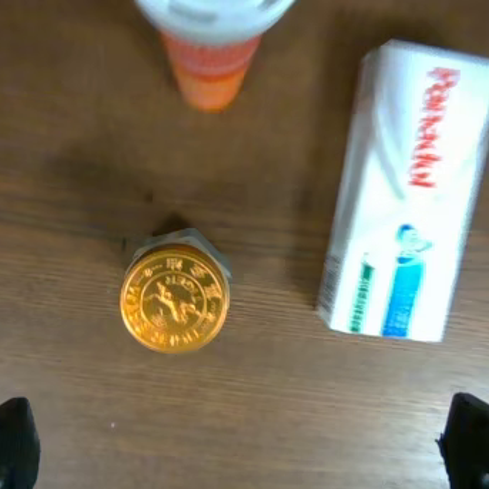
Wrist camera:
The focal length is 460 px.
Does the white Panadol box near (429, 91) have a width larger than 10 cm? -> No
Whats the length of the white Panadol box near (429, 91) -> 11.9 cm
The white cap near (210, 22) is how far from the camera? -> 7.3 cm
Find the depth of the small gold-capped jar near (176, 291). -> 16.5 cm
